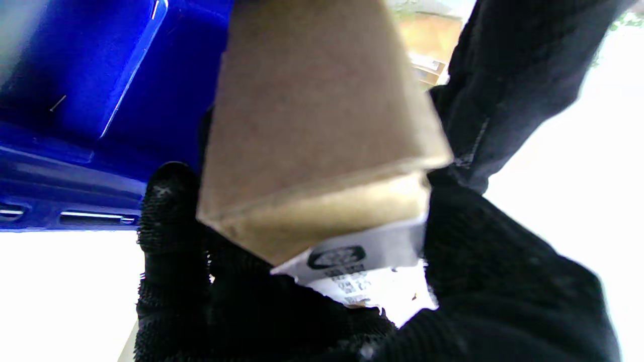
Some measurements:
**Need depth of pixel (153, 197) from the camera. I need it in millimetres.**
83

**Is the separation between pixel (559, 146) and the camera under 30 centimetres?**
no

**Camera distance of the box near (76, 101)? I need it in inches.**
8.4

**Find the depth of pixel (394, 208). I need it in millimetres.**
60

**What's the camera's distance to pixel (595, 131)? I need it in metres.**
0.629

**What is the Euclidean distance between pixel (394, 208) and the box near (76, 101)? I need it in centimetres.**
26.7

